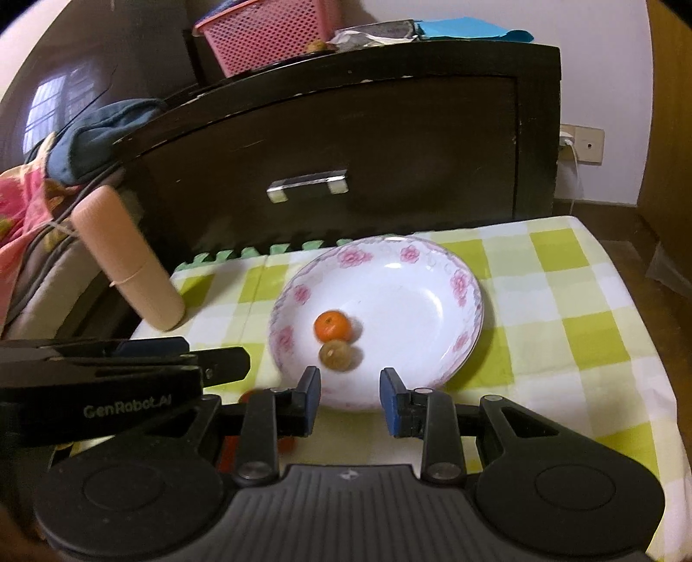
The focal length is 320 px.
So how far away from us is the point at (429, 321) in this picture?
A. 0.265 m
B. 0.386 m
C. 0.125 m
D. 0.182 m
A

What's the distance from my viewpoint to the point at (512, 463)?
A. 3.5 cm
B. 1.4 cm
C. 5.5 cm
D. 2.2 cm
C

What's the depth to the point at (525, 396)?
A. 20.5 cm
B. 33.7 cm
A

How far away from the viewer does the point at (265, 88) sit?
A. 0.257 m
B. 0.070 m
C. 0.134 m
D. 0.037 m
A

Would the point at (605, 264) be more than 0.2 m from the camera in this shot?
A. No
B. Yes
B

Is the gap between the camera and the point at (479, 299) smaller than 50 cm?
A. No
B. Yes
B

